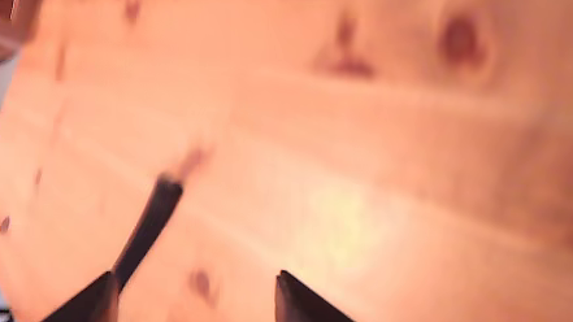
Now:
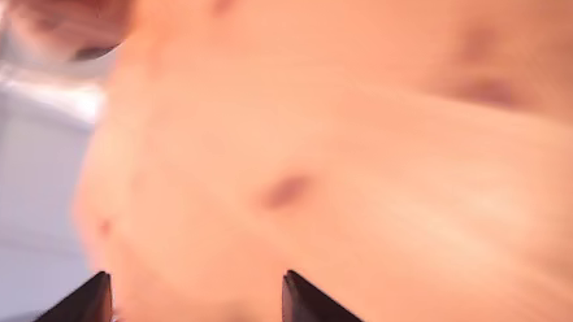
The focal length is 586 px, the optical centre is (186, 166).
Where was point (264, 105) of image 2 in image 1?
[172, 94]
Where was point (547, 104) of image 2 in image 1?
[397, 72]
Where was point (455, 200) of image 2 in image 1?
[332, 149]
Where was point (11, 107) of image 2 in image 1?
out of view
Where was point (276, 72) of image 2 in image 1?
[182, 65]
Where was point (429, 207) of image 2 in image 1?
[312, 157]
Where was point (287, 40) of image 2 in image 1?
[193, 39]
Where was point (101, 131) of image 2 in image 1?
out of view
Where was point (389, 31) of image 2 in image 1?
[280, 27]
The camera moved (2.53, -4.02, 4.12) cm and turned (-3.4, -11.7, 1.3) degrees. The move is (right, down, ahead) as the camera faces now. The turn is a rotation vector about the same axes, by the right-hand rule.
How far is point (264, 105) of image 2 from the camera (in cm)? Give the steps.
Same point in image 1: (172, 94)
Lens distortion: small
Without the rotation = (172, 94) rotated by (3.4, 11.7, -1.3) degrees = (291, 56)
Disparity in y = 56 - 105 = -49 px
Pixels from centre = 56 - 166 = -110 px
Depth = (focal length · move down - pixels from centre · move ahead) / disparity = (586 · (-4.02) - (-110) · 4.12) / (-49) = (-2355.72 - (-453.2)) / (-49) = -1902.52 / (-49) = 38.8 cm
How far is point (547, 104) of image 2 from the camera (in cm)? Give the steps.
Same point in image 1: (397, 72)
Lens distortion: small
Without the rotation = (397, 72) rotated by (3.4, 11.7, -1.3) degrees = (546, 17)
Disparity in y = 17 - 104 = -87 px
Pixels from centre = 17 - 166 = -149 px
Depth = (focal length · move down - pixels from centre · move ahead) / disparity = (586 · (-4.02) - (-149) · 4.12) / (-87) = (-2355.72 - (-613.88)) / (-87) = -1741.84 / (-87) = 20.0 cm
